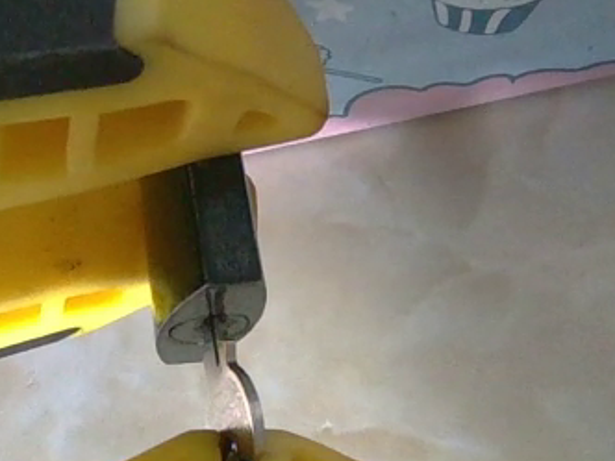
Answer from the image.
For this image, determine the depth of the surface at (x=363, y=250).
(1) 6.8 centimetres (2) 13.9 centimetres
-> 2
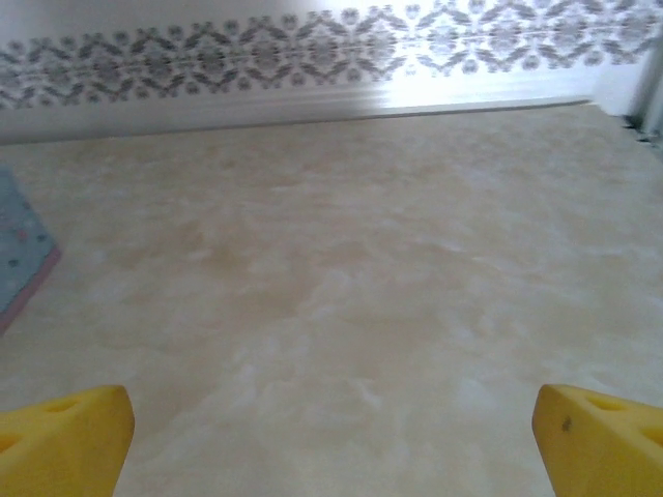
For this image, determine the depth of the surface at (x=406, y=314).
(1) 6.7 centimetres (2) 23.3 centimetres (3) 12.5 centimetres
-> 2
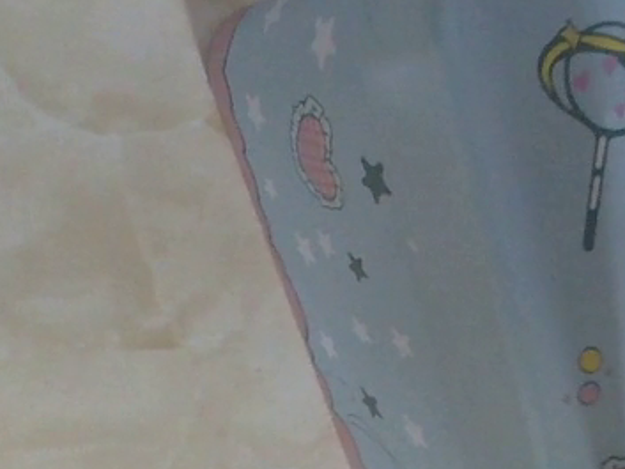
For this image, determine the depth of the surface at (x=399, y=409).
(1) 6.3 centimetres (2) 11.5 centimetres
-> 2
